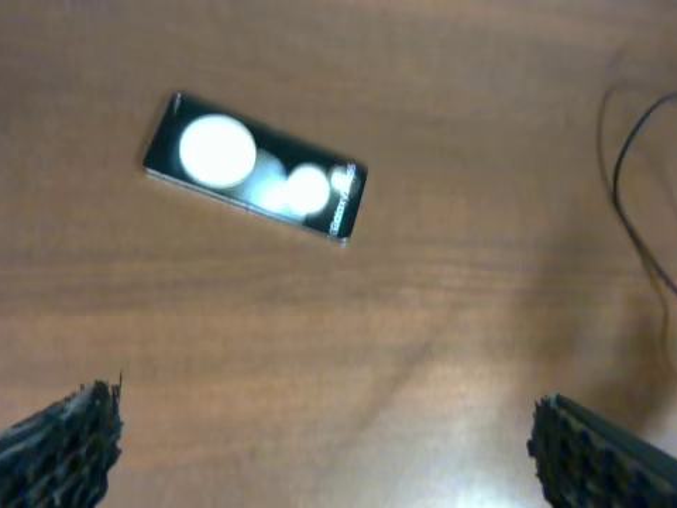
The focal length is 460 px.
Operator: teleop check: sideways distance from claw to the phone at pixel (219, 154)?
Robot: 88 millimetres left
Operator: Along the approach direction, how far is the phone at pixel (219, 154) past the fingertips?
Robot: 275 millimetres
